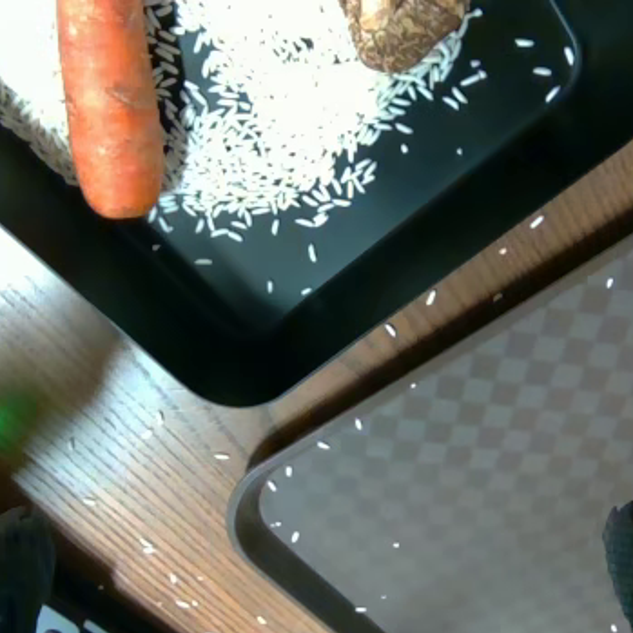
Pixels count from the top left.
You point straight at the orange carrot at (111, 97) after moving 65 millimeters to the left and 57 millimeters up.
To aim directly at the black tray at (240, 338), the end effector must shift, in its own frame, down.
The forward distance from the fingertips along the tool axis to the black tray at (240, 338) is 145 millimeters.
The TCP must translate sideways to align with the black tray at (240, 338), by 37 millimeters to the left.
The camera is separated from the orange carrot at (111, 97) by 176 millimeters.
